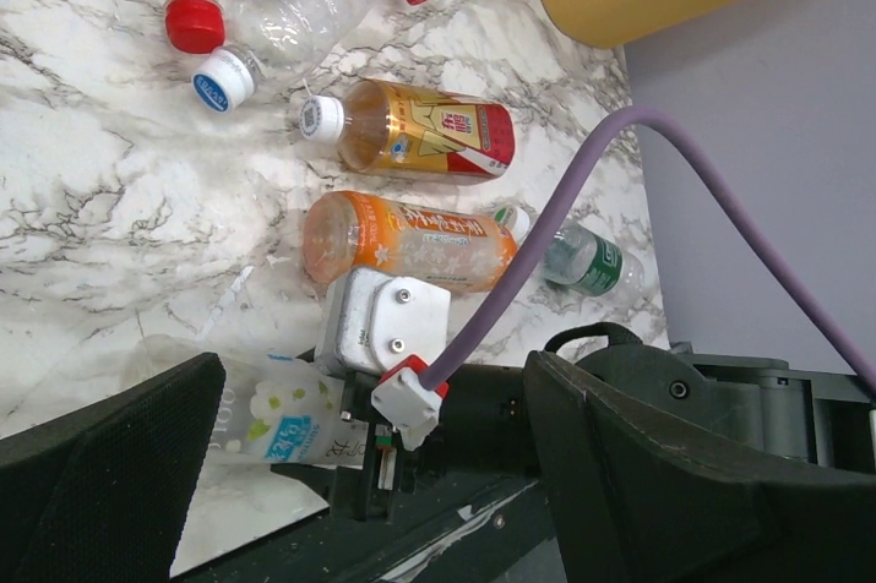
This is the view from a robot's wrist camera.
Would shifting the white-and-blue label at (211, 93) a little to the right in the picture bring it closer to the orange bottle at (413, 132) there?
A: no B: yes
=> B
Which one, the white-and-blue label at (211, 93) or the orange bottle at (413, 132), is not the leftmost of the two?
A: the orange bottle B: the white-and-blue label
=> A
